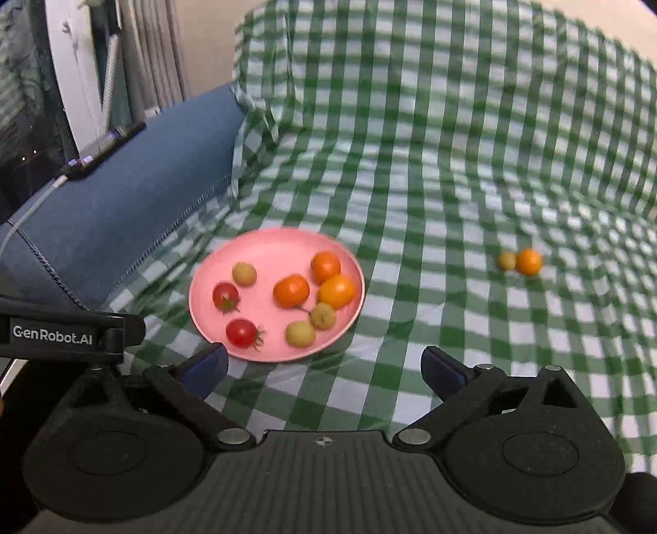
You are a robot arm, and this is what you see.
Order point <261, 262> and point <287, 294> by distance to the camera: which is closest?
point <287, 294>

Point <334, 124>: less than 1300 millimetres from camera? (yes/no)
yes

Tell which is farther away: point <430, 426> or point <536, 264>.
point <536, 264>

